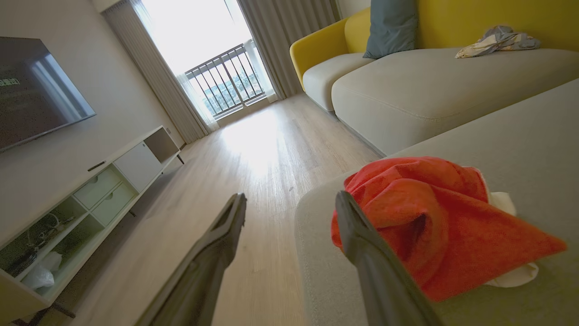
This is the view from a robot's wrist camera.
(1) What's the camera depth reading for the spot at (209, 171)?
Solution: 6.7 ft
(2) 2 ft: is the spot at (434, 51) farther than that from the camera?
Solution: yes
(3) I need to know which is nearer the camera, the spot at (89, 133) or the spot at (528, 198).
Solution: the spot at (528, 198)
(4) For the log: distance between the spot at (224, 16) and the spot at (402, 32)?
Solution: 9.0 ft
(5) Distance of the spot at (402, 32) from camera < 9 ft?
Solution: yes
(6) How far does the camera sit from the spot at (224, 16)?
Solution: 10.3 ft
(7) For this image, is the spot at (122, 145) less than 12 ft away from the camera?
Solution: yes
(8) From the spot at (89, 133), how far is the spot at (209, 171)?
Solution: 3.6 ft
